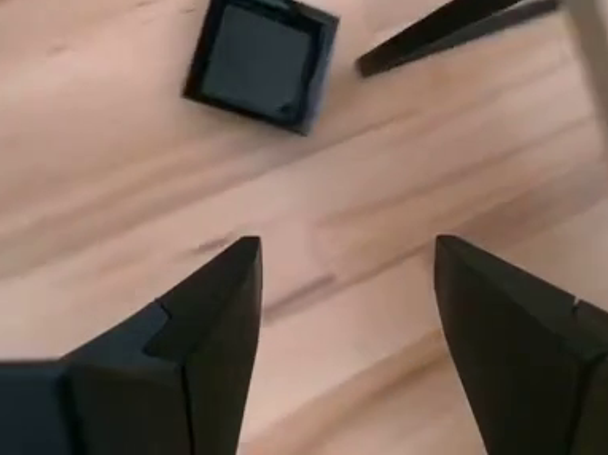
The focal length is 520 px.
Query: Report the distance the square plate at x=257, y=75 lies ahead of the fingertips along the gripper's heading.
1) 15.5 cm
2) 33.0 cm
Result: 1
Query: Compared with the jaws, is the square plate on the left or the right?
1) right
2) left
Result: 2
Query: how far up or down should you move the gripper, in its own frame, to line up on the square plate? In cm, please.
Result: Up: 1.4 cm
